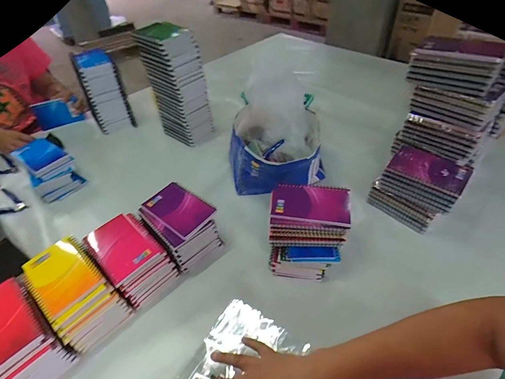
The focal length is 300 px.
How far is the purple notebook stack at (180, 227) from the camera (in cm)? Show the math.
Endpoints: (160, 190), (208, 253)
Real span ≈ 15.0 cm
Span in pixels = sqrt((208 - 160)^2 + (253 - 190)^2) = 79 px
Depth = focal length * real span / span in pixels = 300 * 15.0 / 79 = 57.0 cm
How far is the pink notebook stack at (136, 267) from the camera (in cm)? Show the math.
Endpoints: (98, 226), (155, 294)
Real span ≈ 15.6 cm
Span in pixels = sqrt((155 - 98)^2 + (294 - 226)^2) = 89 px
Depth = focal length * real span / span in pixels = 300 * 15.6 / 89 = 52.6 cm
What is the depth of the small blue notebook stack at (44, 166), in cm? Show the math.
Endpoints: (31, 141), (67, 195)
Real span ≈ 15.7 cm
Span in pixels = sqrt((67 - 31)^2 + (195 - 141)^2) = 65 px
Depth = focal length * real span / span in pixels = 300 * 15.7 / 65 = 72.5 cm
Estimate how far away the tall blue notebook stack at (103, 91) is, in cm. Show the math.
Endpoints: (88, 50), (118, 129)
Real span ≈ 24.8 cm
Span in pixels = sqrt((118 - 88)^2 + (129 - 50)^2) = 85 px
Depth = focal length * real span / span in pixels = 300 * 24.8 / 85 = 87.5 cm
